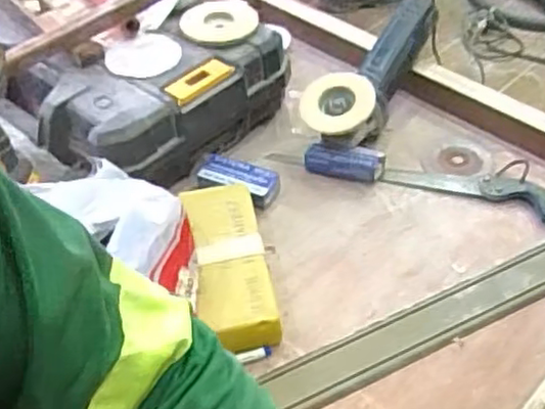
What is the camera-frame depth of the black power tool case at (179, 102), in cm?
91.1
